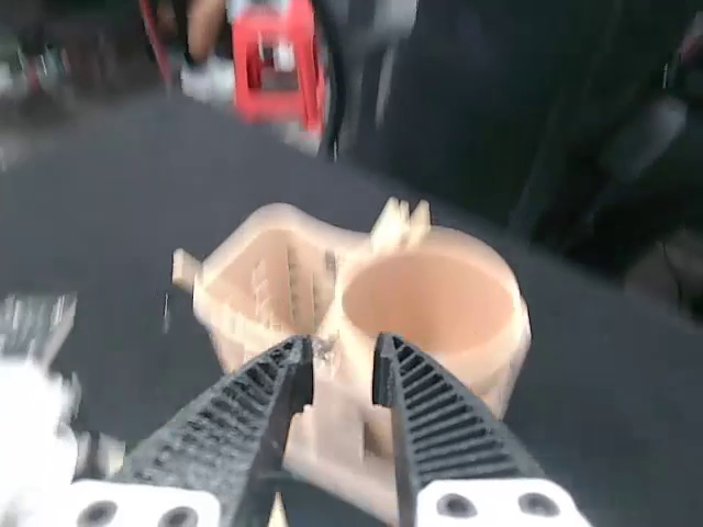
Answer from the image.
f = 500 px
Does the surface at 74,444 appear closer to the camera than the surface at 179,56 in this picture? yes
